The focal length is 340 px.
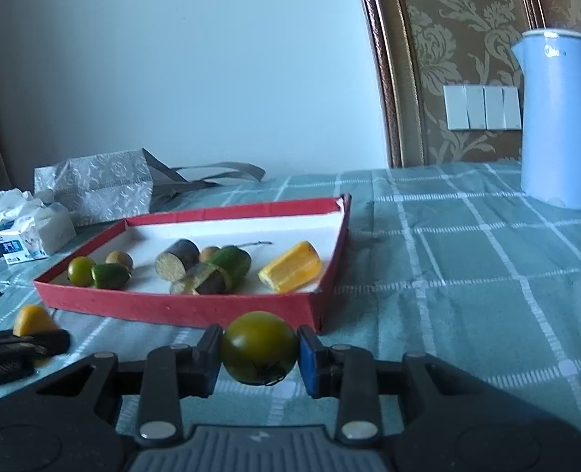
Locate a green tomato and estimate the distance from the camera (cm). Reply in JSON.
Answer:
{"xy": [260, 354], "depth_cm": 11.7}

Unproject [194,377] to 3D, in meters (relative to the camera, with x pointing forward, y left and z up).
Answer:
(0.086, 0.026, -0.039)

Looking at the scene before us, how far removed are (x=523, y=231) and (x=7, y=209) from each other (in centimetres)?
76.7

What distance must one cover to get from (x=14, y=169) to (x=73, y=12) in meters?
0.610

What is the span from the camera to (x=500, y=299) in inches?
8.80

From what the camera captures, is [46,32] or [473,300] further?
[46,32]

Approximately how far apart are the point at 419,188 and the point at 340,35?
0.415m

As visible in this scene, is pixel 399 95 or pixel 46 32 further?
pixel 46 32

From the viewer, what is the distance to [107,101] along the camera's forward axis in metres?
0.800

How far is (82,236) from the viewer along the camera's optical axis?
0.539m

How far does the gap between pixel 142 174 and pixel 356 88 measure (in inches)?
18.87

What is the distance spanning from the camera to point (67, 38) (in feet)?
2.399

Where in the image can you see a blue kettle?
(570,120)

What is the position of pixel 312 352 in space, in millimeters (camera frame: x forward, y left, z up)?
(99, -7, -35)

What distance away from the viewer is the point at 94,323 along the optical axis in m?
0.276

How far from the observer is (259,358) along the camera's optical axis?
11.6cm

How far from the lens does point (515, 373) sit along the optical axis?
0.523 feet

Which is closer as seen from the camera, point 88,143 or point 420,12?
point 420,12

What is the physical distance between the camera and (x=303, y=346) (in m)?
0.112
